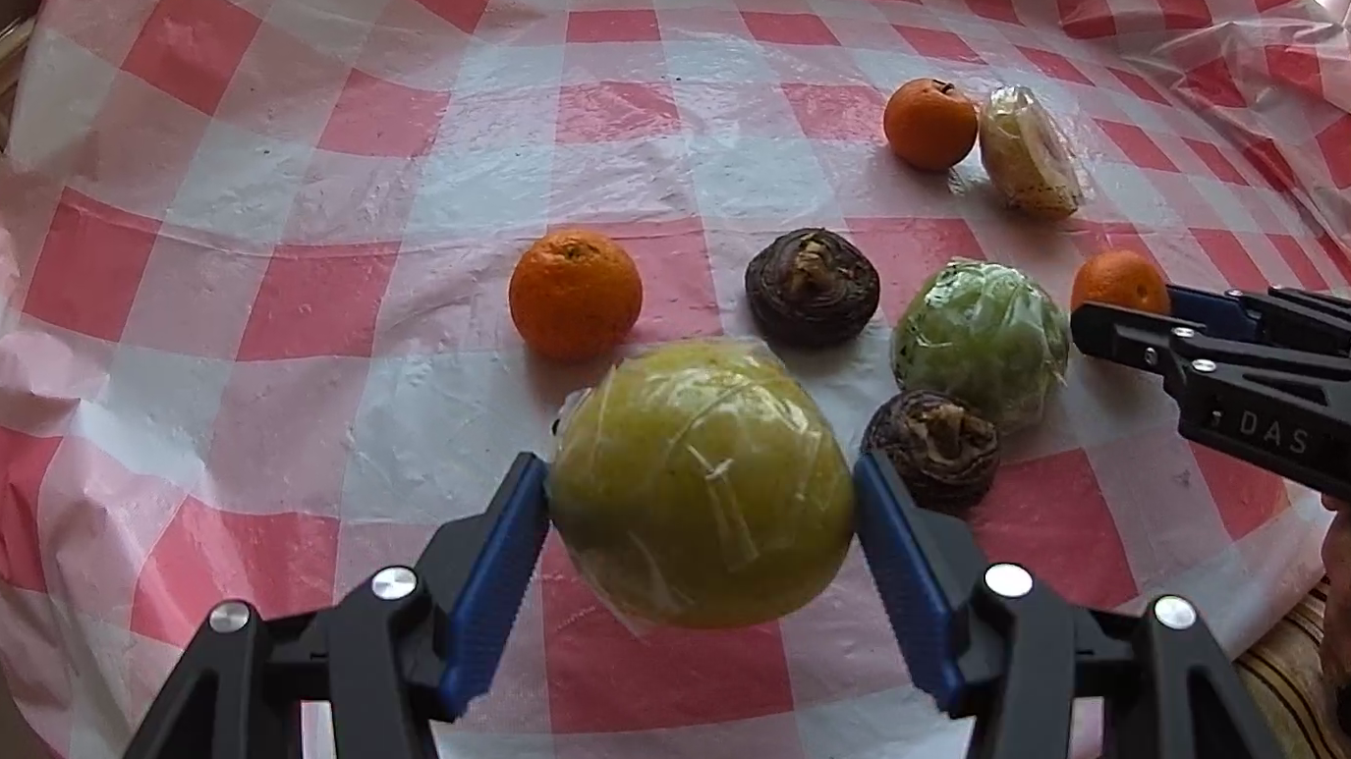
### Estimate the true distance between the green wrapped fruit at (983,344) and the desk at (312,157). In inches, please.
Roughly 10.7 inches in a straight line.

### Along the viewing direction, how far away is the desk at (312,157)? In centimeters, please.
22.2 centimeters, roughly.

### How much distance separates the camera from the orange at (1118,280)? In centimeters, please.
Looks like 17.7 centimeters.

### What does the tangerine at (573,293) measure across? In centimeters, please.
Roughly 3.9 centimeters.

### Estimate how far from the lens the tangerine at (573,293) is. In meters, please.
About 0.163 meters.

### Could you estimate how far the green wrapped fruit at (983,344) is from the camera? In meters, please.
Approximately 0.162 meters.

